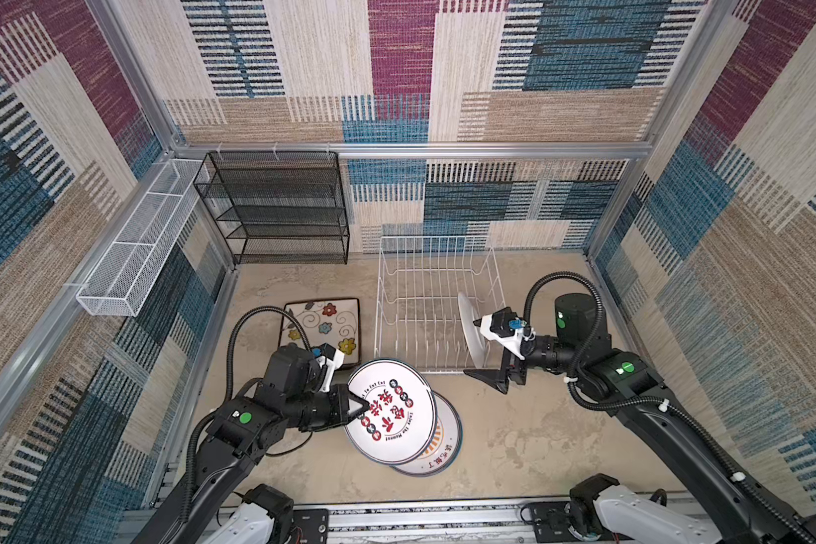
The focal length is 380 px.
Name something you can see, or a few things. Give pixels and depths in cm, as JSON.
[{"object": "black mesh shelf rack", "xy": [270, 207], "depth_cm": 111.7}]
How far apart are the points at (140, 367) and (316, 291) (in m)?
0.477
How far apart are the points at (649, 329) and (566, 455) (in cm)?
42.6
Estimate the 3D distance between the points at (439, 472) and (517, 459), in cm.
18.1
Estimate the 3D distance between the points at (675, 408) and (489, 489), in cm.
44.6
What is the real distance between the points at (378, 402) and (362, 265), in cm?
57.2
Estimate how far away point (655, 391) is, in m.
0.495
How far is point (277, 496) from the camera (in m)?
0.674
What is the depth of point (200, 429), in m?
0.497
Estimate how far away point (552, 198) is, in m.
1.116
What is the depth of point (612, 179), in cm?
106.4
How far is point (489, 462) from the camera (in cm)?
83.2
